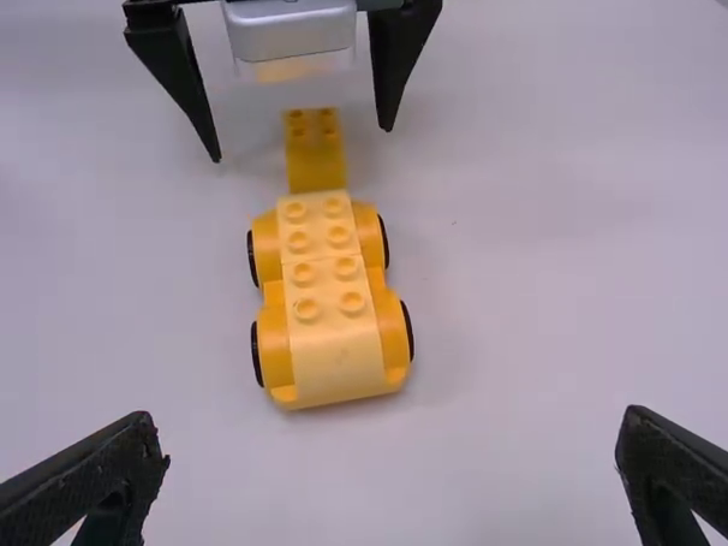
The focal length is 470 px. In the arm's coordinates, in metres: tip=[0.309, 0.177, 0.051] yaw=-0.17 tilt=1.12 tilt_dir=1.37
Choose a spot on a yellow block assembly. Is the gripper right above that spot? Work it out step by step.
Yellow block assembly: pixel (332, 338)
Where the gripper would land: (373, 520)
Error right in the picture ≈ -0.017 m
Error up in the picture ≈ 0.050 m
Picture right, in the arm's axes = (cos(yaw), sin(yaw)) = (cos(-0.17), sin(-0.17)) = (0.986, -0.169)
Picture up, in the arm's axes = (-sin(yaw), cos(yaw)) = (0.169, 0.986)
Move = error right × picture right + error up × picture up = -0.017 × (0.986, -0.169) + 0.050 × (0.169, 0.986) = (-0.008, 0.052) m
Goal = tip + move = (0.309, 0.177) + (-0.008, 0.052) = (0.301, 0.229) m
Length of the move = √((-0.008)² + 0.052²) = 0.053 m
Lined up (within 0.02 m)? 0.053 ≥ 0.02, so no
